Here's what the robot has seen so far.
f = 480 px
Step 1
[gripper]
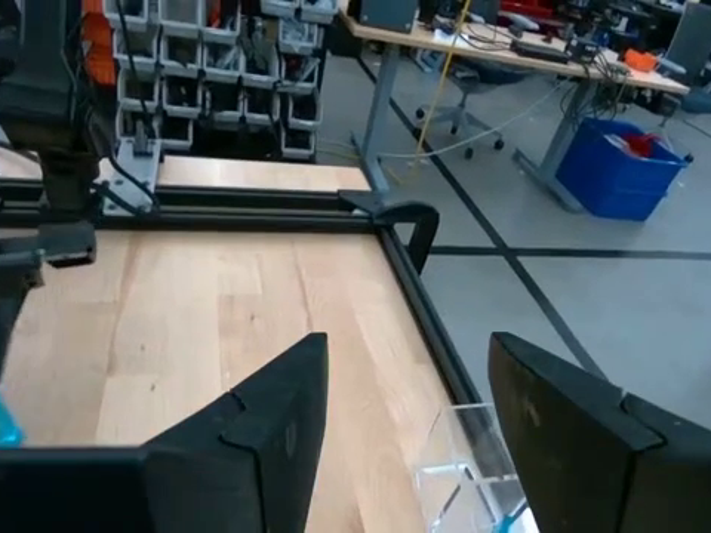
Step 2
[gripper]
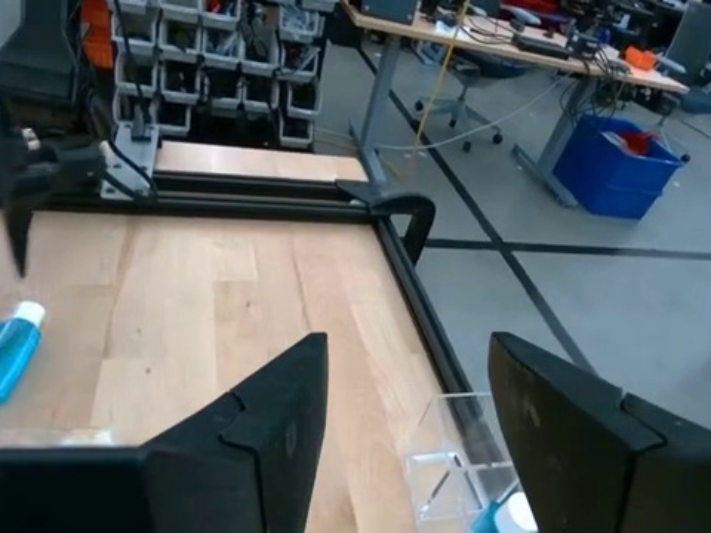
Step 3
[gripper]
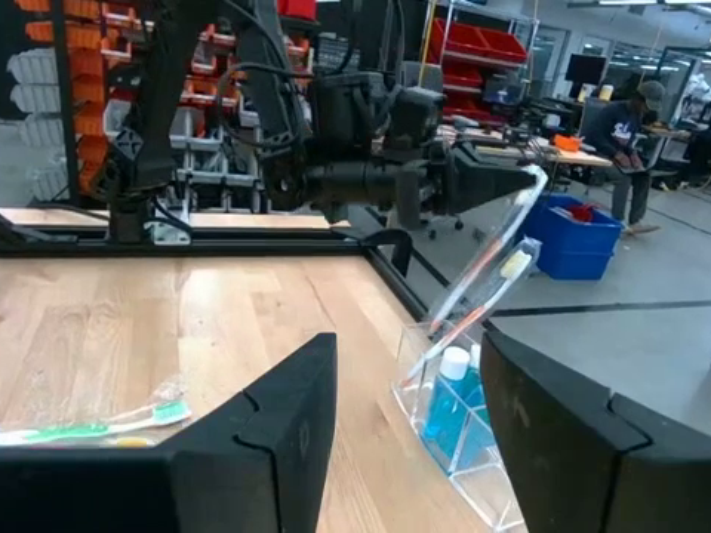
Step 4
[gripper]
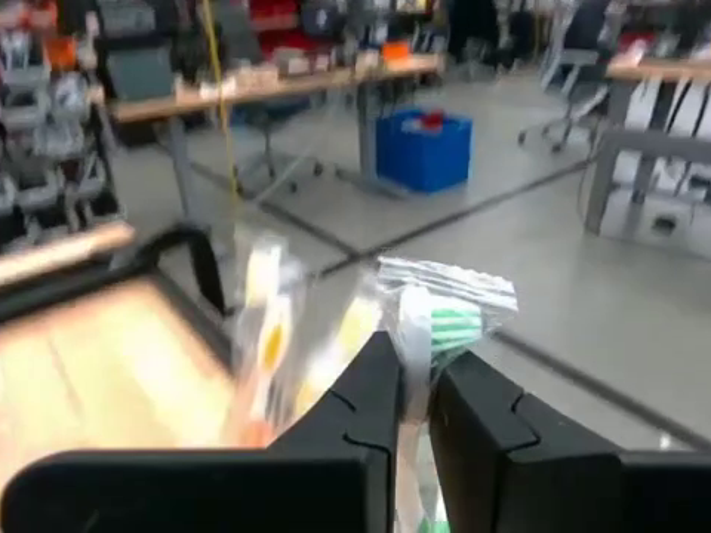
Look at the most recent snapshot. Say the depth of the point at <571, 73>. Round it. 3.4 m
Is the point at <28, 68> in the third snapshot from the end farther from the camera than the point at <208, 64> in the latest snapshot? No
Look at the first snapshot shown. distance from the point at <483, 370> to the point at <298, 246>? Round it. 1.2 m
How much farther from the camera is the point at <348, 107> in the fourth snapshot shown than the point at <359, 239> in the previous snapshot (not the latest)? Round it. 3.1 m
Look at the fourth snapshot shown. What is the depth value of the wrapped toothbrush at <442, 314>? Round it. 0.1 m
